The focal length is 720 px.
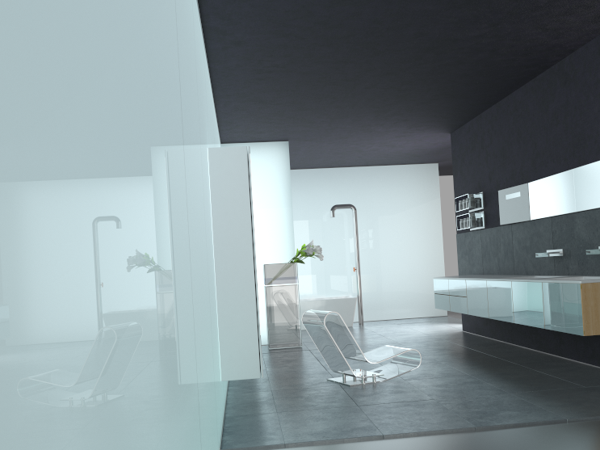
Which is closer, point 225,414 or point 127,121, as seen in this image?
point 127,121

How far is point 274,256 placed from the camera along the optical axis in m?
13.3

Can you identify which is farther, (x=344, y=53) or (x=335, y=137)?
(x=335, y=137)

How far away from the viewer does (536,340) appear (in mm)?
10069

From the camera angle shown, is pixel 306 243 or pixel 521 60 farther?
pixel 306 243

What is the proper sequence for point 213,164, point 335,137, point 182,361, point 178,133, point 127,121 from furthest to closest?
point 335,137
point 213,164
point 178,133
point 182,361
point 127,121

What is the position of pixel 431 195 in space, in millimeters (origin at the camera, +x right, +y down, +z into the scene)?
(3238, -733, 17564)

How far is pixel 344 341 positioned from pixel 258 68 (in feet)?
11.2

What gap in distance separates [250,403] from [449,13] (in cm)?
442

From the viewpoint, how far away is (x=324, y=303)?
16003 millimetres

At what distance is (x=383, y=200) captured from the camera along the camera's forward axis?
17.5m

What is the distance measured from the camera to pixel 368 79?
9426 millimetres

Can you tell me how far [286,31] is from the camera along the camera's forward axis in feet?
24.3

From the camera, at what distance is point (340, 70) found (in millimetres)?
8934

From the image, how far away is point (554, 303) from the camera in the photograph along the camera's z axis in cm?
773

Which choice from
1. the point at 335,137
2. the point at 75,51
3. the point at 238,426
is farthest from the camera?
the point at 335,137

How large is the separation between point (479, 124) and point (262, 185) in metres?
4.07

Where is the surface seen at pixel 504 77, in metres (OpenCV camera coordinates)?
(2.75, -1.99, 9.67)

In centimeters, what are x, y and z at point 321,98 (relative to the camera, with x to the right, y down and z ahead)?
(31, -180, 1032)

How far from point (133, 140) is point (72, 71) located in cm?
66

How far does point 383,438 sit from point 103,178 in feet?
15.5

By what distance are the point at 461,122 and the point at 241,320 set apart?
7.32m

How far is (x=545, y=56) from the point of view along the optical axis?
8.80 m
